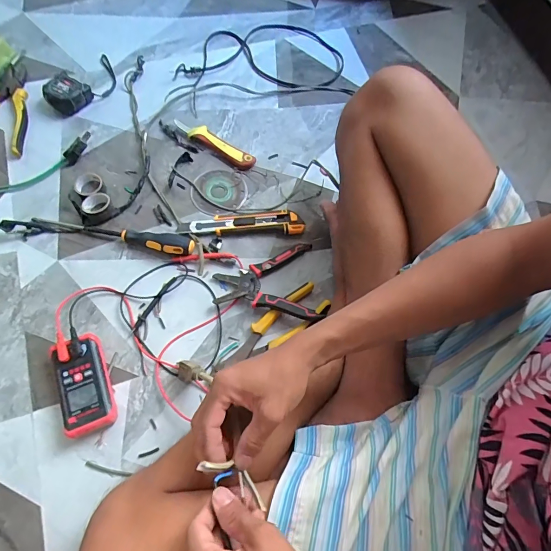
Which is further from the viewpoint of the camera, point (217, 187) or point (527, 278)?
point (217, 187)

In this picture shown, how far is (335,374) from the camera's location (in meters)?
0.44

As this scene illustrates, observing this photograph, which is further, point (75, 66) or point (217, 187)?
point (75, 66)

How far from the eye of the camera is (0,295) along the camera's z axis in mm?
533

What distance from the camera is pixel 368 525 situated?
322mm

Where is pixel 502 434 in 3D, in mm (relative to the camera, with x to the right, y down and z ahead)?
(210, 147, 340)

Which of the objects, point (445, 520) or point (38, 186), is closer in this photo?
point (445, 520)

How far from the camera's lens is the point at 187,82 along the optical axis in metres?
0.69

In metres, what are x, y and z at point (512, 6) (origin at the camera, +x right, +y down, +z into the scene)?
(0.481, -0.546, 0.749)

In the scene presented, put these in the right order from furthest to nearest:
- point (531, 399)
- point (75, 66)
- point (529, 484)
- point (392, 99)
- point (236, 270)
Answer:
point (75, 66)
point (236, 270)
point (392, 99)
point (531, 399)
point (529, 484)

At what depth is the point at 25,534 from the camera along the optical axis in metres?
0.43

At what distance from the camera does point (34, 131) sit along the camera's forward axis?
63.5cm

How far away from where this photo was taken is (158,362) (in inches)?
19.93

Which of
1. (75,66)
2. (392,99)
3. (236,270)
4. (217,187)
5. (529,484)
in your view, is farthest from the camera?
(75,66)

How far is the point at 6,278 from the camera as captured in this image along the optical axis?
542mm

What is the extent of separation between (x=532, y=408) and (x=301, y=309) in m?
0.28

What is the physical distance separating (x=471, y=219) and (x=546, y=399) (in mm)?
194

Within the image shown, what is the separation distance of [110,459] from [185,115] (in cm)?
56.5

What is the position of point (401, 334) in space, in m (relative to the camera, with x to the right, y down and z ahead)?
(0.127, 0.059, 0.372)

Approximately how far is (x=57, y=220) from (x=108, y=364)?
24.8cm

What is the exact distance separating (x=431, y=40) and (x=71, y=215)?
0.86 meters

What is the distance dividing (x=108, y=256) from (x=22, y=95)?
14.10 inches

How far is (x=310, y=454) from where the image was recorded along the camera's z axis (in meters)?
0.39
